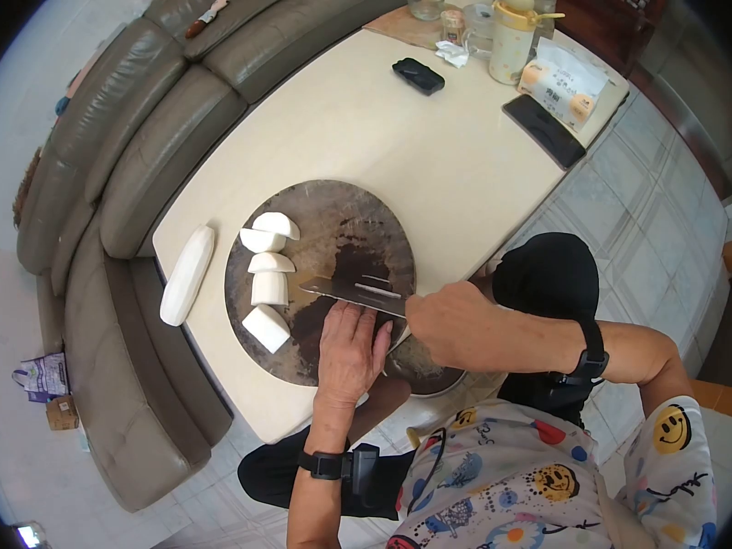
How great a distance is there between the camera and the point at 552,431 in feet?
0.911

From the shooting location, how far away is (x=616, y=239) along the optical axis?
2.305 feet

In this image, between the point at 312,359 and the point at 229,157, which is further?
the point at 229,157

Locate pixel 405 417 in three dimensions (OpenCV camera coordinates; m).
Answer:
(0.126, 0.458, 0.813)

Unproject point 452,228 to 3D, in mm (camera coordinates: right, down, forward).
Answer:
(129, -69, 403)

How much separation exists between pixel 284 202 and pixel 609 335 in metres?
0.466

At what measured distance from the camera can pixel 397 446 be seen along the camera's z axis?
808 millimetres

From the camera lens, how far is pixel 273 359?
396 millimetres

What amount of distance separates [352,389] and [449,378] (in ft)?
1.914

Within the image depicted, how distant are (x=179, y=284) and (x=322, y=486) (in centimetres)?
43.0

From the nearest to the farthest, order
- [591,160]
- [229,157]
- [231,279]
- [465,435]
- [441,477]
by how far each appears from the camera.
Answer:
[441,477] → [465,435] → [231,279] → [229,157] → [591,160]

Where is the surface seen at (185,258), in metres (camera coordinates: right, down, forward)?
(-0.338, -0.035, 0.449)

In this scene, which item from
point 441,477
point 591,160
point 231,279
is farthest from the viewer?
point 591,160

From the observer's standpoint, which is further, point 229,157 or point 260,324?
point 229,157

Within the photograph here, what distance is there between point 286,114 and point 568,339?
24.44 inches

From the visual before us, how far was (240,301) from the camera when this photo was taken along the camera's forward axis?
1.396ft

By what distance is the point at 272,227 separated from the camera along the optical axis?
38.0 cm

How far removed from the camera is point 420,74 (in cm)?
42.4

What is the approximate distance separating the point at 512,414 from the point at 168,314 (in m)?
0.633

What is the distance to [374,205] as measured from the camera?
0.394 meters

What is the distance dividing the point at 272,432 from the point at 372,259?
1.154 ft

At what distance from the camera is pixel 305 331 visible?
0.397m

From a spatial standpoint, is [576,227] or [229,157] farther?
[576,227]
